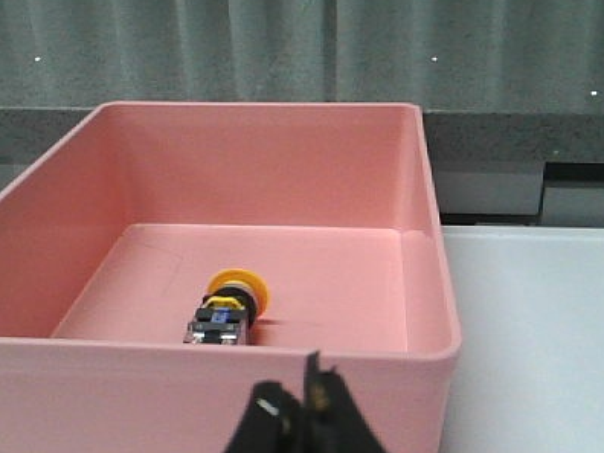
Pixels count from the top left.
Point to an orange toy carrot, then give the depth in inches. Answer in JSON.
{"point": null, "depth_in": null}
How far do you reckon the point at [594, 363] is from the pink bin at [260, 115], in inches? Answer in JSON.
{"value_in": 11.1}
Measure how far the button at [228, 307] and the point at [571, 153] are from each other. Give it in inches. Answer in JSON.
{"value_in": 11.8}
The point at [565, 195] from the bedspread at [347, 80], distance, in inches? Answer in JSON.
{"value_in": null}
